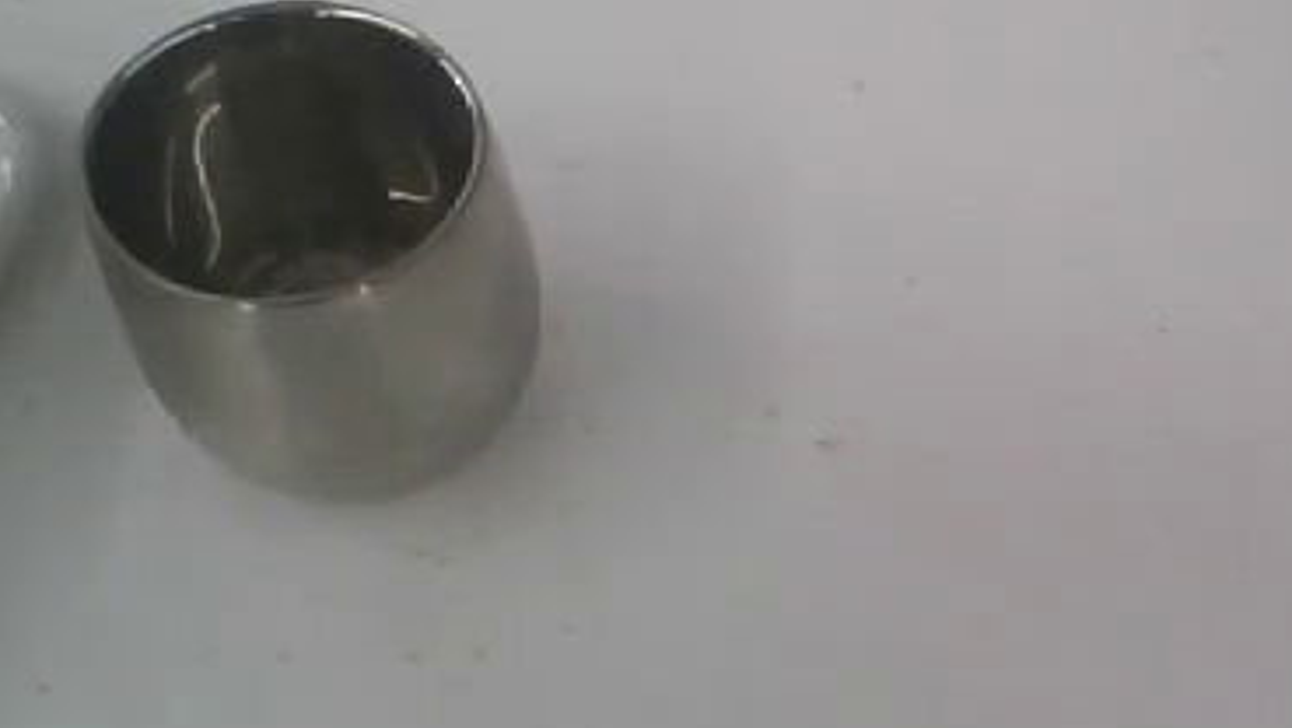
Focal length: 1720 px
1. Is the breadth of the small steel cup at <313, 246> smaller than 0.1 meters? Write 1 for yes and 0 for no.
1
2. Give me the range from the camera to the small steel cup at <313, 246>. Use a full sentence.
In camera coordinates, the small steel cup at <313, 246> has a depth of 39.5 centimeters.
